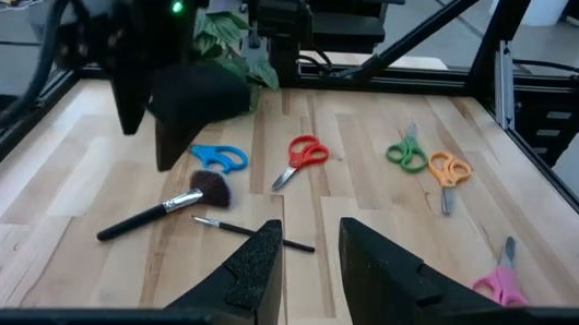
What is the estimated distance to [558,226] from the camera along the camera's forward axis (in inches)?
16.47

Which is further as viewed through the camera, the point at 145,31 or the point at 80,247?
the point at 80,247

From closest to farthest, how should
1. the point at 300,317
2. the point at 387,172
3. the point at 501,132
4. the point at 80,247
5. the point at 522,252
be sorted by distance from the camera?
the point at 300,317, the point at 80,247, the point at 522,252, the point at 387,172, the point at 501,132

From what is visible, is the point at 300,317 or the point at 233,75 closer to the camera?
the point at 233,75

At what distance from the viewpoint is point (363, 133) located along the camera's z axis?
0.55 metres

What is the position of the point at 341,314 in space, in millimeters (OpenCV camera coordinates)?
(45, 134, 310)

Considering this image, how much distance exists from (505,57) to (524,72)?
0.15 meters

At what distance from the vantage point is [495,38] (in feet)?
1.98

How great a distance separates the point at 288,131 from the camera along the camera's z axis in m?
0.54

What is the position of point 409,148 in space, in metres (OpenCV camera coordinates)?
(0.170, -0.019, 0.511)

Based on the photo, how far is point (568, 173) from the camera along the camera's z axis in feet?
6.29

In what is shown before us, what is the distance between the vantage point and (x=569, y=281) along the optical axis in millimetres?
358

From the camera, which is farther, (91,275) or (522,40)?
(522,40)

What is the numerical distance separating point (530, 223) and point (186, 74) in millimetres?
419

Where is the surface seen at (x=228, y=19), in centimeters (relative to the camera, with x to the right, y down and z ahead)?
(-9.2, -21.7, 53.6)

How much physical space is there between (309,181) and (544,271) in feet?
0.87

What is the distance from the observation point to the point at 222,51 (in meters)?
0.53

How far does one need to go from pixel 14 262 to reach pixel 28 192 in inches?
3.99

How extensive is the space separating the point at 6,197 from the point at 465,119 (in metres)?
0.66

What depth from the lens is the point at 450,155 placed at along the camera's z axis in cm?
50.7

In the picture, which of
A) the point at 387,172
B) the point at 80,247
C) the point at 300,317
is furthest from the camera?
the point at 387,172

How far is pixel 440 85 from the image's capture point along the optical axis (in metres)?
0.66

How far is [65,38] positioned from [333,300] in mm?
291
